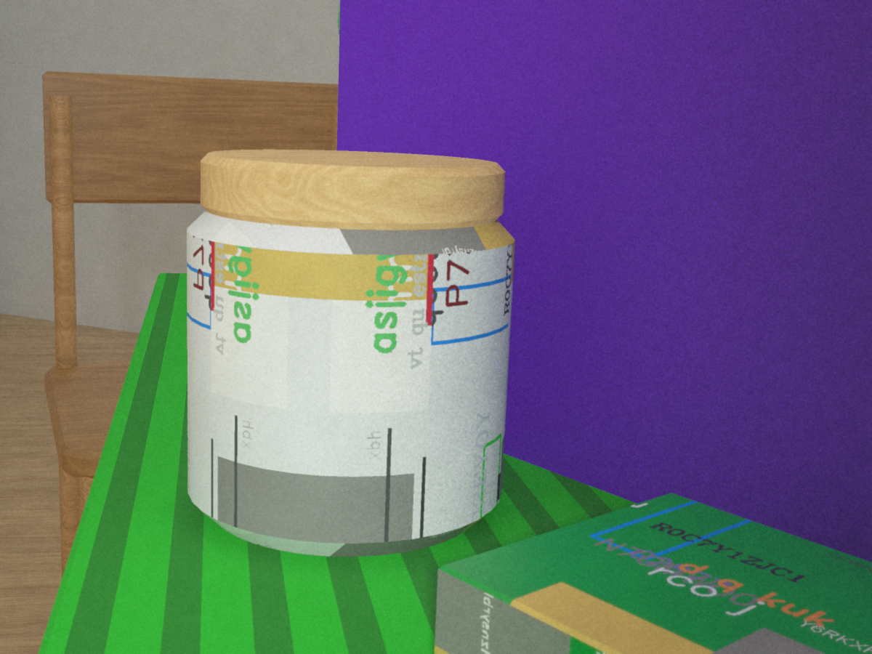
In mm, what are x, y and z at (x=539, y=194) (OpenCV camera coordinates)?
(32, -41, 347)

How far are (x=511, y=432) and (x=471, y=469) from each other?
8.1 cm

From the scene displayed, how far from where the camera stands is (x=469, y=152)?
1.213 feet

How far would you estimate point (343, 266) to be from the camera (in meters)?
0.262

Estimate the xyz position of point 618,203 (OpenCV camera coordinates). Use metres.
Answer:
(0.053, -0.035, 0.324)

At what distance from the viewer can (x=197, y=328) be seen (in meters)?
0.286

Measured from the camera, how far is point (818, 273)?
277 mm

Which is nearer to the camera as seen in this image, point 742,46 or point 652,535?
point 652,535

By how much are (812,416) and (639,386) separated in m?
0.055

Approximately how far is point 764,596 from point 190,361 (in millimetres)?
158

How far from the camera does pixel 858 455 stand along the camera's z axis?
10.78 inches

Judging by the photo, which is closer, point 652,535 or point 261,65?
point 652,535

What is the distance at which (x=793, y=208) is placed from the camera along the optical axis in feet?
0.922

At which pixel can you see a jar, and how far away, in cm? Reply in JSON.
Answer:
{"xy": [347, 347], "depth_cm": 26.6}

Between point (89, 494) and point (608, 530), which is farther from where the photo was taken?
point (89, 494)

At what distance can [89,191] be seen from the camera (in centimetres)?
149.3

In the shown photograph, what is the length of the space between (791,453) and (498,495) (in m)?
0.078

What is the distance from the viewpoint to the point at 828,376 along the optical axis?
278 millimetres
